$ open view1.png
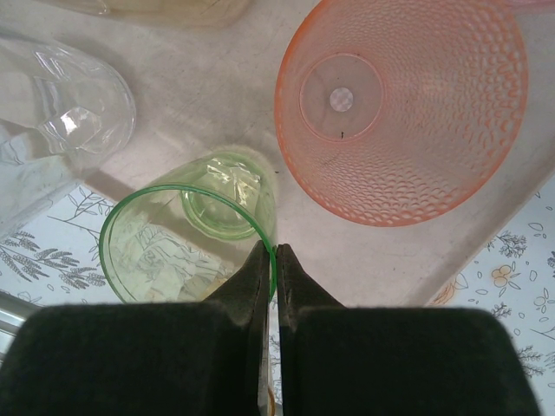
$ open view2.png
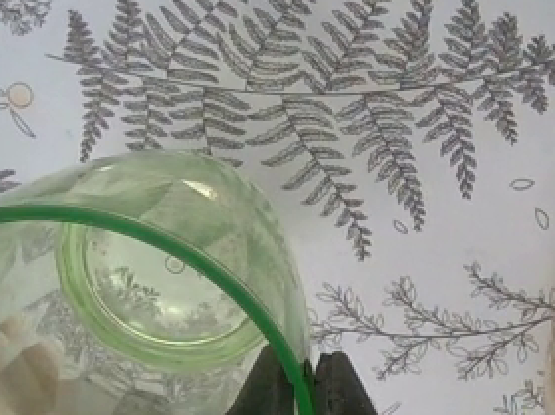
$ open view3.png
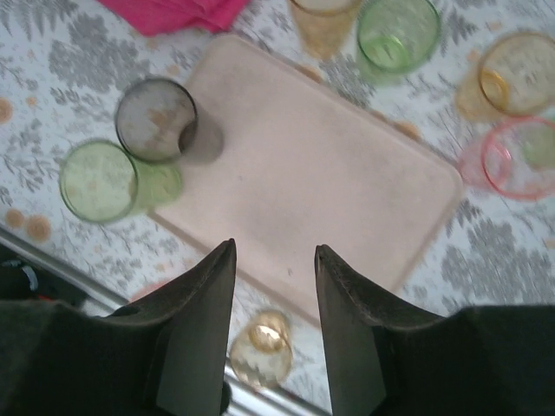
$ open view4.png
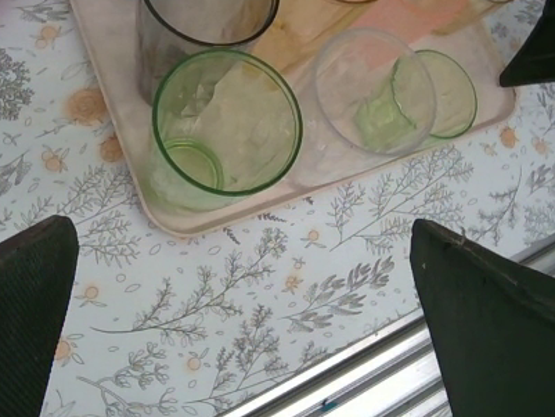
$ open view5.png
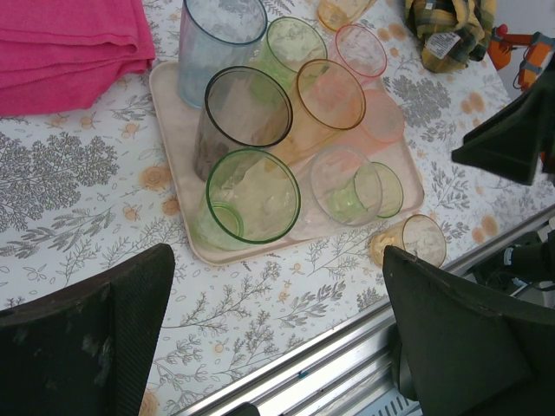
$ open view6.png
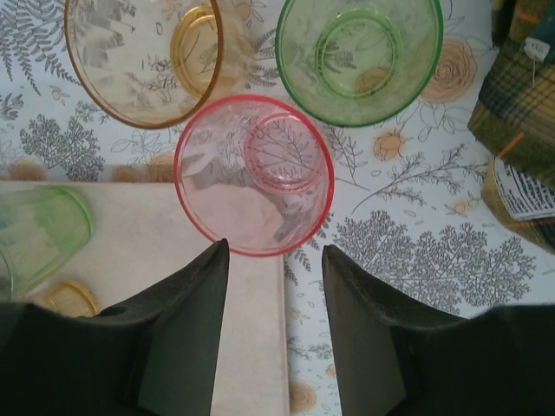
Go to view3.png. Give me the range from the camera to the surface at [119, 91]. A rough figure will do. 47 centimetres
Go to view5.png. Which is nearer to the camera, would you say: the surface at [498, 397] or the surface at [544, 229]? the surface at [498, 397]
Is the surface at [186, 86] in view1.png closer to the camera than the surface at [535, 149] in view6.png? no
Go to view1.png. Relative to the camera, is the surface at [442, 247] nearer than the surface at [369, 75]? no
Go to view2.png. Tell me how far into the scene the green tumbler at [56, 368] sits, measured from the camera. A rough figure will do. 19 centimetres
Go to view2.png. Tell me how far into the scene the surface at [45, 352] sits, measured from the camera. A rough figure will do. 19 centimetres
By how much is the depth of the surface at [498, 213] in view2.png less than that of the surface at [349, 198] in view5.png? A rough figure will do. 11 centimetres
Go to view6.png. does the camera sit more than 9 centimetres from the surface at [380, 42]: yes
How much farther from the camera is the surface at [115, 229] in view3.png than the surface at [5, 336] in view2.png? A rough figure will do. 30 centimetres
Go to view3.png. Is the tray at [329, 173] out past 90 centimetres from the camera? no
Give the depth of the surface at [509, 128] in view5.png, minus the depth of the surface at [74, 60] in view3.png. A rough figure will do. -17 centimetres
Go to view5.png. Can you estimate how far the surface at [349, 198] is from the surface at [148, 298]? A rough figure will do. 26 centimetres
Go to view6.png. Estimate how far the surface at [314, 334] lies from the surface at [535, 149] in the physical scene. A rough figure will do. 22 centimetres
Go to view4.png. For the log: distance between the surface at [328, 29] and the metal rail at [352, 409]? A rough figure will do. 28 centimetres
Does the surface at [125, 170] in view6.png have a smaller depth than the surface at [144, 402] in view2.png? no
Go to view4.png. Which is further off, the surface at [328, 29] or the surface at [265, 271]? the surface at [265, 271]
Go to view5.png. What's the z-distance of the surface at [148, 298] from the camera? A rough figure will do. 12 centimetres
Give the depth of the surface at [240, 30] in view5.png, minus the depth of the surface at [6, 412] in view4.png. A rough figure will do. 25 centimetres
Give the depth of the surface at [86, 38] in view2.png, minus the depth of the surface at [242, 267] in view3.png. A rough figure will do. -21 centimetres
